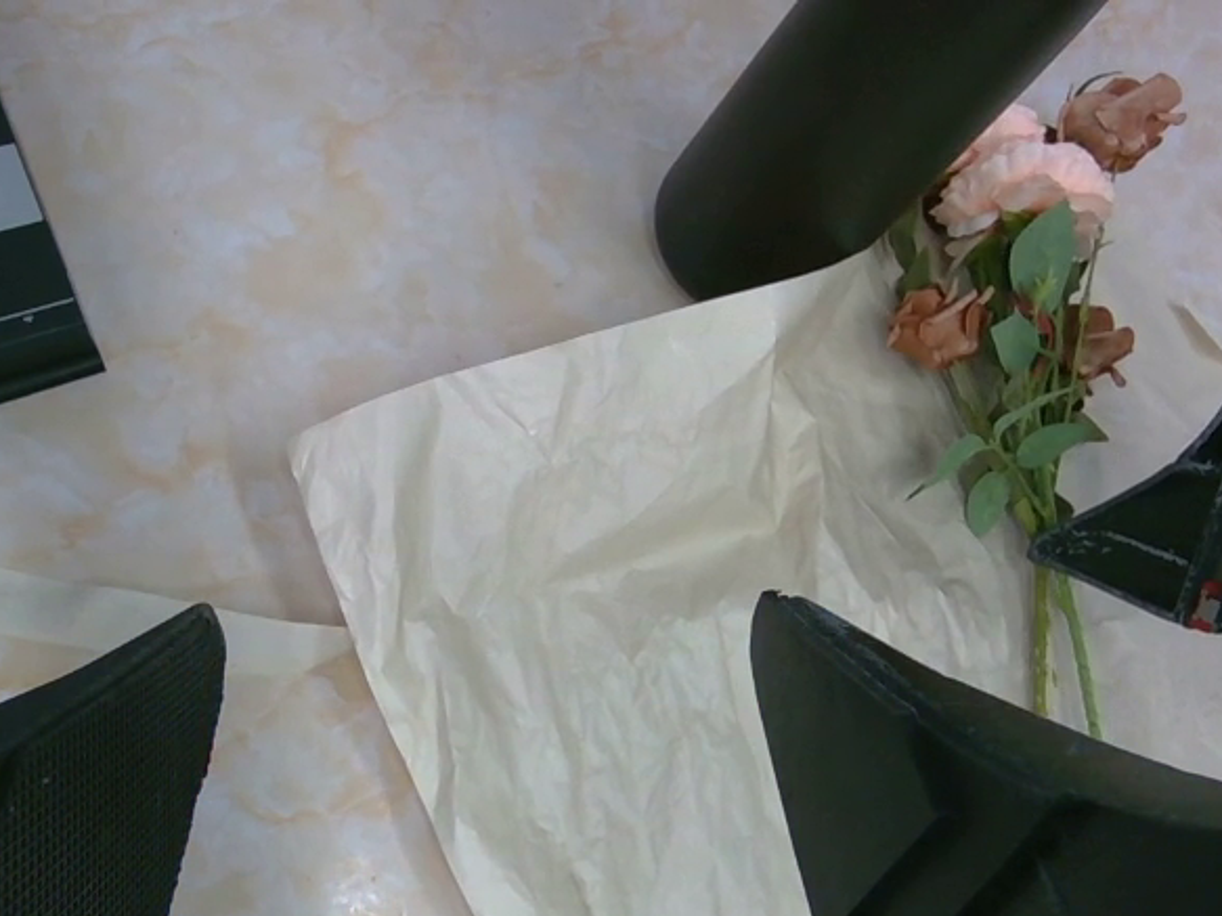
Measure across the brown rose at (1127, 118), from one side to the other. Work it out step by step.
Physical size ≈ 4.0 cm
Edges: (1100, 86), (1151, 147)
Apparent size = √((1151 − 1100)² + (147 − 86)²) = 80 px
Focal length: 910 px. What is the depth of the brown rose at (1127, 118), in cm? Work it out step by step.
Distance from the camera = focal length × physical size ÷ apparent size = 910 × 4.0 ÷ 80 = 45.5 cm
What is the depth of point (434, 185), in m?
0.43
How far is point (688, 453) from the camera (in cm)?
38.3
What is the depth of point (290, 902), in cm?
34.0
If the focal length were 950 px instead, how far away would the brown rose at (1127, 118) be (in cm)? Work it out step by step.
Distance from the camera = focal length × physical size ÷ apparent size = 950 × 4.0 ÷ 80 = 47.5 cm
